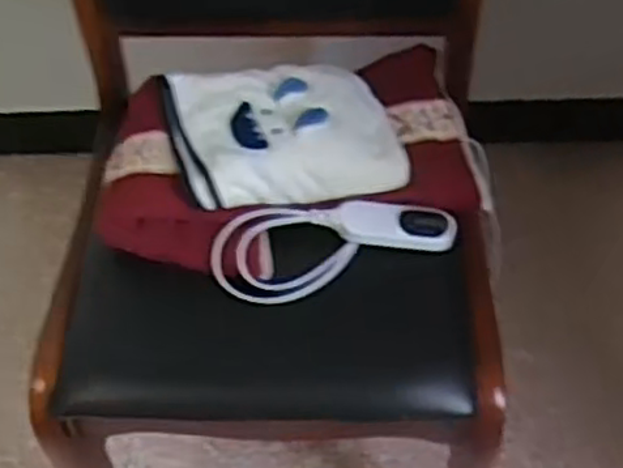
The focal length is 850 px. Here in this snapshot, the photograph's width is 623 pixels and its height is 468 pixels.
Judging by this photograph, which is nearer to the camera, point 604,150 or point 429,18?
point 429,18

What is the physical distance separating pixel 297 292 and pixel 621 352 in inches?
30.01

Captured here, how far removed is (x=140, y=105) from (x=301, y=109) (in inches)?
7.28

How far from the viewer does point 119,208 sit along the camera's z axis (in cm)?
84.9

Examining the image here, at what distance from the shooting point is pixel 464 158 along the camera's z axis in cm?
89.9

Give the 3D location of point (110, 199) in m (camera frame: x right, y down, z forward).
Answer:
(-0.200, -0.034, 0.847)

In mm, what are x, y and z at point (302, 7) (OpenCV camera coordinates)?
(-10, -258, 972)

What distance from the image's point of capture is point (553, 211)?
1485 mm

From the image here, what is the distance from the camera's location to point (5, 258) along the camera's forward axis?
150.2 centimetres

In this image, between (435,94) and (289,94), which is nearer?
(289,94)

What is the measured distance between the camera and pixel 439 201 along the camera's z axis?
876mm

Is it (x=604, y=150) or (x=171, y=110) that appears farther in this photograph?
(x=604, y=150)

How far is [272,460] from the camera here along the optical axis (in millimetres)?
1182

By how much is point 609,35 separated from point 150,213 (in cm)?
89.3

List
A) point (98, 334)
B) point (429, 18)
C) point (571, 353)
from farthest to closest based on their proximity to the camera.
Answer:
point (571, 353), point (429, 18), point (98, 334)

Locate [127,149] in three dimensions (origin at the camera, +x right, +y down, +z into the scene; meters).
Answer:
(-0.187, -0.085, 0.865)

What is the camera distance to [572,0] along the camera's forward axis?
139.6 cm

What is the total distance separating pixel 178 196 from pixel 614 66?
87.1 cm

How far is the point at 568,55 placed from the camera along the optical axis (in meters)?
1.435

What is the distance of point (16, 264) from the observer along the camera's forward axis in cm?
150.5

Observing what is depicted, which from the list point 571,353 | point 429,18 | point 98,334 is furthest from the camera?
point 571,353

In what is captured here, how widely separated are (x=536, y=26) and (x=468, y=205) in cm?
68.6

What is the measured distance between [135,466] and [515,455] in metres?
0.531
